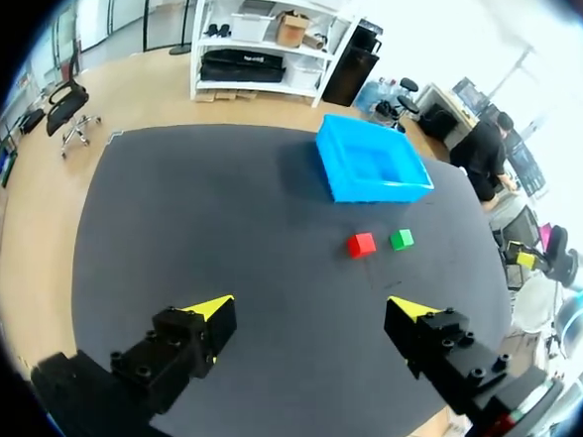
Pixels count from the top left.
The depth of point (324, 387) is 0.213 meters.
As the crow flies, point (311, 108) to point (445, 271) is 1.772 meters.
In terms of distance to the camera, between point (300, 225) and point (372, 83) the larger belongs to point (372, 83).
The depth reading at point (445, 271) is 0.364 meters.
